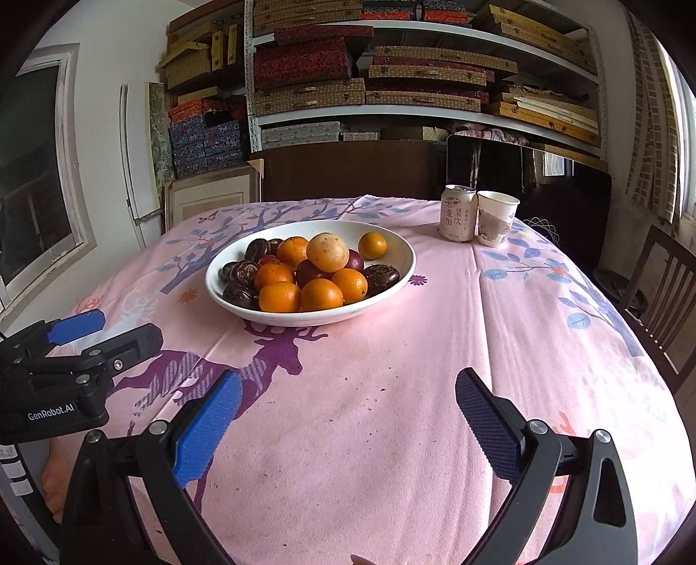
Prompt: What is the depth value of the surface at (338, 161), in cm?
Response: 112.3

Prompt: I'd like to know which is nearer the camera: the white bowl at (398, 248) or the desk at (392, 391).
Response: desk

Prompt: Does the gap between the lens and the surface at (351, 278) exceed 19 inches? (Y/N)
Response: N

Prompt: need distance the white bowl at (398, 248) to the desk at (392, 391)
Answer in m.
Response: 0.208

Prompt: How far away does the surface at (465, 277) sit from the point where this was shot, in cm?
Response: 32.5

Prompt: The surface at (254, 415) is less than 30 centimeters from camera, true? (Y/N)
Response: Y

